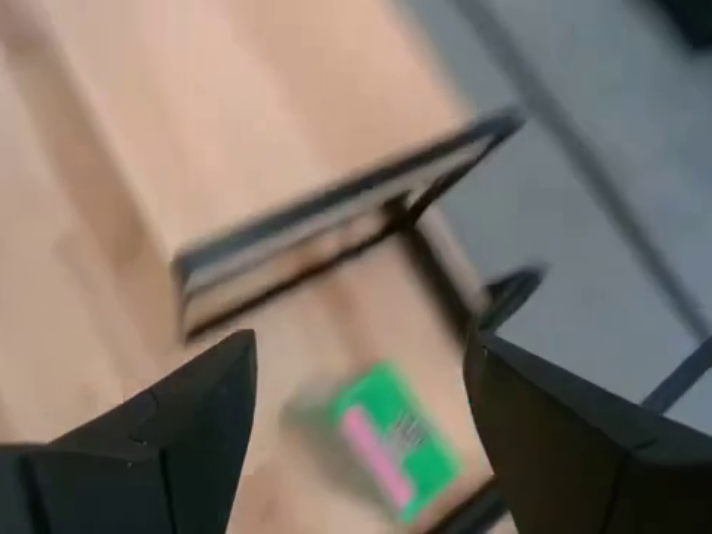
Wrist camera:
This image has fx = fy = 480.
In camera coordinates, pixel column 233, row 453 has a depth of 3.3 inches.
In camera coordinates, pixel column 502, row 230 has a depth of 61.9 inches.
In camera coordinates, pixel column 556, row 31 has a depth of 76.7 inches.
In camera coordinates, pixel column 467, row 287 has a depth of 17.1 inches.
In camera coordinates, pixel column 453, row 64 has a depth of 67.2 inches.
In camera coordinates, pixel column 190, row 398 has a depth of 2.7 inches.
